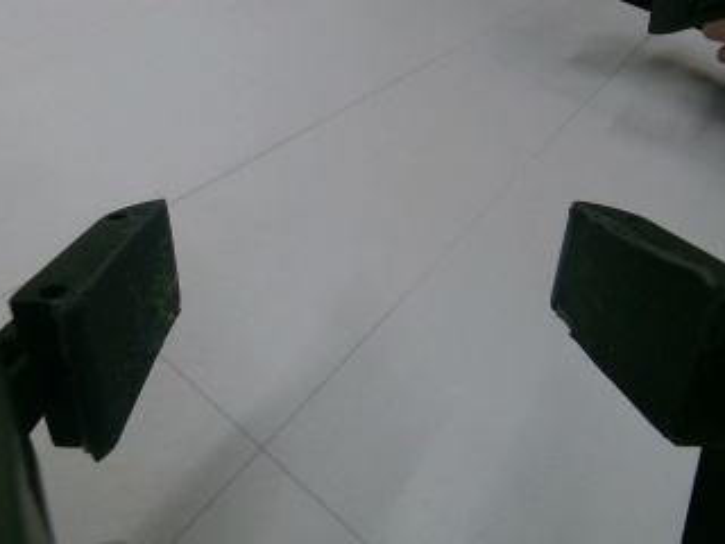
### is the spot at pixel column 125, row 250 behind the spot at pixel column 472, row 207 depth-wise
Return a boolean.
False

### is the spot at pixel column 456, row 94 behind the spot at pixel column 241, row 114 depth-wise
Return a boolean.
True

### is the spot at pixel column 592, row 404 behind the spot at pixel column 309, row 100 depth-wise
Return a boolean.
False

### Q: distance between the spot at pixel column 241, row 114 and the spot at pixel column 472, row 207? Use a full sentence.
As the crow flies, the spot at pixel column 241, row 114 to the spot at pixel column 472, row 207 is 11.9 cm.

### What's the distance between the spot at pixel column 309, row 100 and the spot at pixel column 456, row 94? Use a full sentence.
Taking depth into account, the spot at pixel column 309, row 100 and the spot at pixel column 456, row 94 are 9.7 cm apart.

